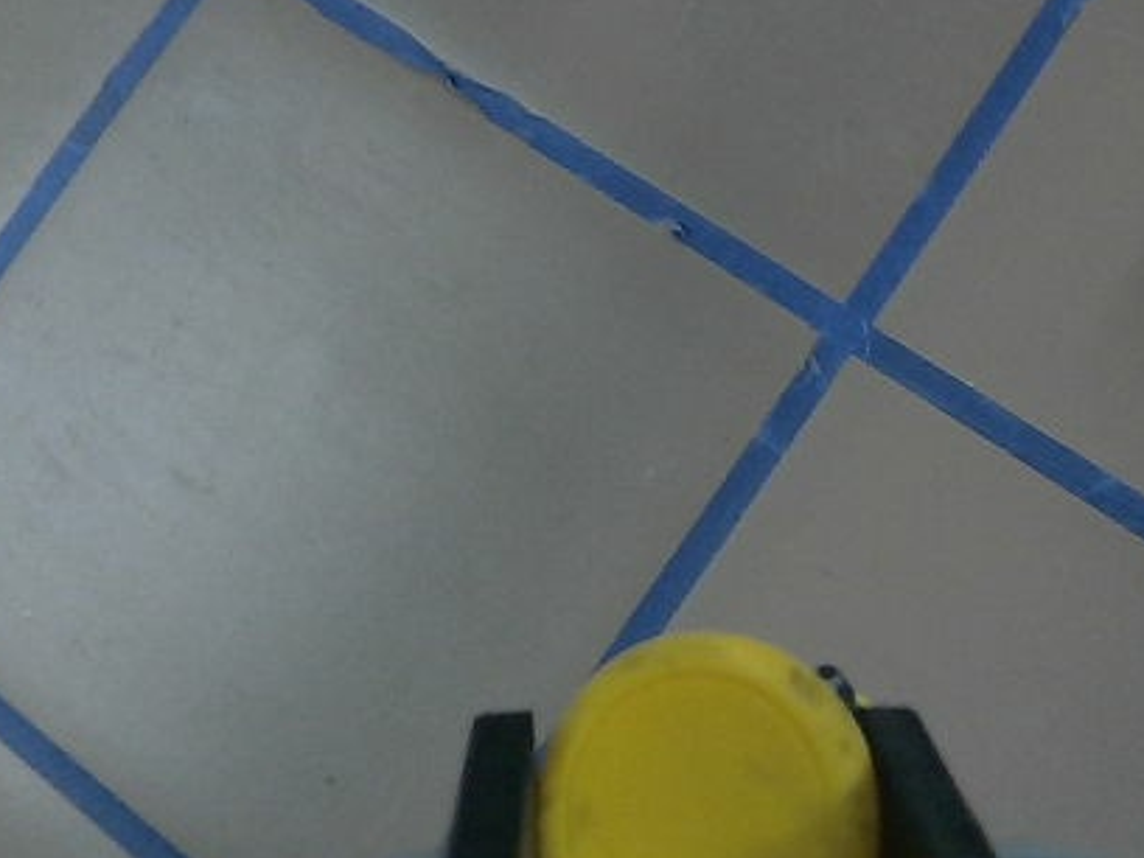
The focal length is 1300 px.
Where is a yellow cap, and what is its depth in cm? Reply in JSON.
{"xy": [707, 780], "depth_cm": 13.9}
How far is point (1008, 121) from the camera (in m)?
0.375
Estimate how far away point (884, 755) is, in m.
0.145
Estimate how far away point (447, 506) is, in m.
0.385
